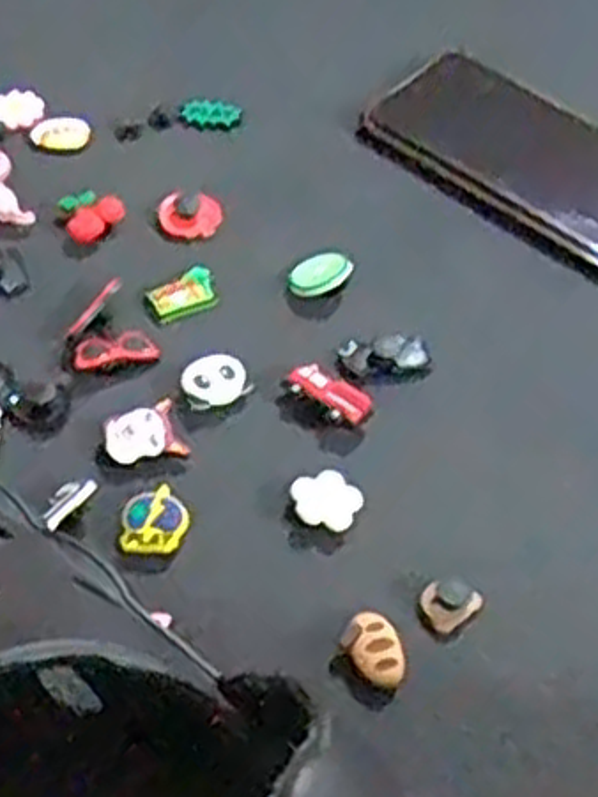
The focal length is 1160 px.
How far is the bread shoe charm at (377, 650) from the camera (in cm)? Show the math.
Edge pixels: (373, 611), (373, 686)
Physical size ≈ 2.4 cm
Size in the image = 686 − 611 = 75 px
Distance = focal length × physical size ÷ size in the image = 1160 × 2.4 ÷ 75 = 37.1 cm
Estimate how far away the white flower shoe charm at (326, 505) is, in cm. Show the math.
Edge pixels: (290, 501), (364, 501)
Physical size ≈ 2.5 cm
Size in the image = 364 − 290 = 74 px
Distance = focal length × physical size ÷ size in the image = 1160 × 2.5 ÷ 74 = 39.2 cm
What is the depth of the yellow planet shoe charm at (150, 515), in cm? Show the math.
Edge pixels: (120, 519), (190, 520)
Physical size ≈ 2.4 cm
Size in the image = √((190 − 120)² + (520 − 519)²) = 70 px
Distance = focal length × physical size ÷ size in the image = 1160 × 2.4 ÷ 70 = 39.8 cm
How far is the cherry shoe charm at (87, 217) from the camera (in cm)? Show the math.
Edge pixels: (57, 206), (125, 206)
Physical size ≈ 2.8 cm
Size in the image = 125 − 57 = 68 px
Distance = focal length × physical size ÷ size in the image = 1160 × 2.8 ÷ 68 = 47.8 cm
